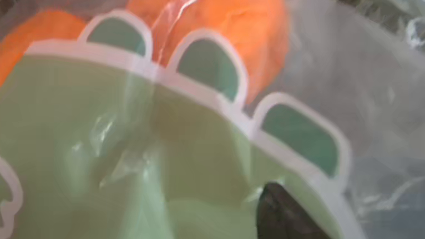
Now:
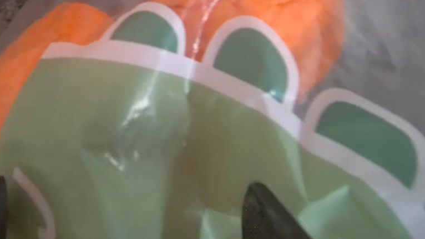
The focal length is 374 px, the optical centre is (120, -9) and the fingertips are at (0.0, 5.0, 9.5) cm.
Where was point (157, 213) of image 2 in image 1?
[120, 194]
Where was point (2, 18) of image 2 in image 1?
out of view
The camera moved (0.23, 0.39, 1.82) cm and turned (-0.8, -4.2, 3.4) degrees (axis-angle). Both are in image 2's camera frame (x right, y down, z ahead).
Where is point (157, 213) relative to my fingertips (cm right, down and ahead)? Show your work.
In image 1: (120, 194)
Lens distortion: small
With the camera's turn undone = (120, 194) rotated by (0.8, 4.2, -3.4) degrees = (159, 187)
Disparity in y = 187 - 213 = -26 px
Pixels from centre = 187 - (-9) = 196 px
Depth = (focal length · move down - pixels from centre · move ahead) / disparity = (374 · 0.39 - 196 · 1.82) / (-26) = (145.86 - 356.72) / (-26) = -210.86 / (-26) = 8.1 cm
Right of the camera ≈ 0.8 cm
Down from the camera ≈ 4.5 cm
Offset = (right, down, depth) - fingertips = (0.8, 4.5, 8.1) - (0.0, 5.0, 9.5) = (0.8, -0.5, -1.4) cm
Between the fingers? maybe
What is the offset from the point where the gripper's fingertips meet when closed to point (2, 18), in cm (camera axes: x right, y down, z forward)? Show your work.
In image 1: out of view, so can't triangulate
Depth ≈ 16.1 cm
Right of the camera = (x - centre x) · depth / focal length = (2 - 120) · 16.1 / 374 = -5.1 cm
Down from the camera = (y - centre y) · depth / focal length = (18 - (-9)) · 16.1 / 374 = 1.2 cm
Offset = (right, down, depth) - fingertips = (-5.1, 1.2, 16.1) - (0.0, 5.0, 9.5) = (-5.1, -3.8, 6.6) cm
Between the fingers? no
